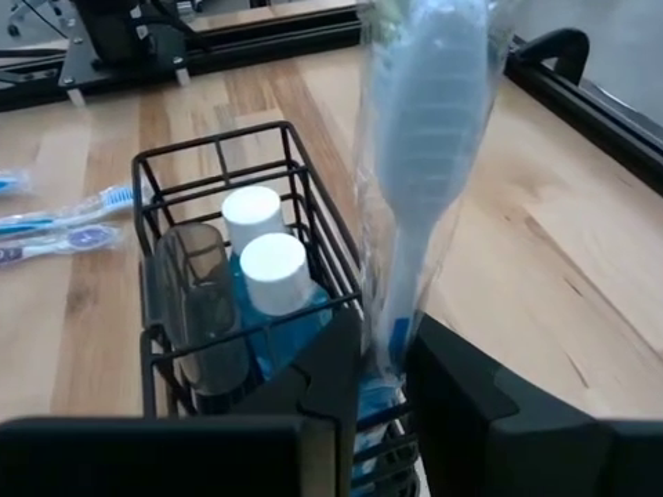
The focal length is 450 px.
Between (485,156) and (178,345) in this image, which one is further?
(485,156)

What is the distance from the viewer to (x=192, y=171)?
14.37 inches

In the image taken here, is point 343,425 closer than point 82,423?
No

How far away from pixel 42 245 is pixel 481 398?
330 millimetres

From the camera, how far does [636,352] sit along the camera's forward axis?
0.749ft

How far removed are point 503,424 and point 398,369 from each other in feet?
0.117

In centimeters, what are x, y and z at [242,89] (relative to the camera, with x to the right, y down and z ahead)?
(-9.1, -16.3, 45.9)

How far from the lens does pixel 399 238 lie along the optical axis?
0.075 metres

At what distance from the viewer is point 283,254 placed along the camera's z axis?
0.152 meters

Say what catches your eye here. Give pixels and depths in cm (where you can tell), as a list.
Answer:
- clear cup (195, 298)
- wrapped toothbrush (419, 152): 6.7 cm

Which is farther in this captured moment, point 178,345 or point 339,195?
point 339,195

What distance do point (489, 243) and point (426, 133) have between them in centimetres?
24.1

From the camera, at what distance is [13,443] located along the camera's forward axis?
3.6 cm

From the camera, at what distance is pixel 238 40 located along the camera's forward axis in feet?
1.711

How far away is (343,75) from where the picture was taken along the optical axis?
0.467 meters

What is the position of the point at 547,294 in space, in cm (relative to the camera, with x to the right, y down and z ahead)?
(12.6, 2.7, 25.8)

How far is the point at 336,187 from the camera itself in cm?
33.9

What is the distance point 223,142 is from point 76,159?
0.127 meters
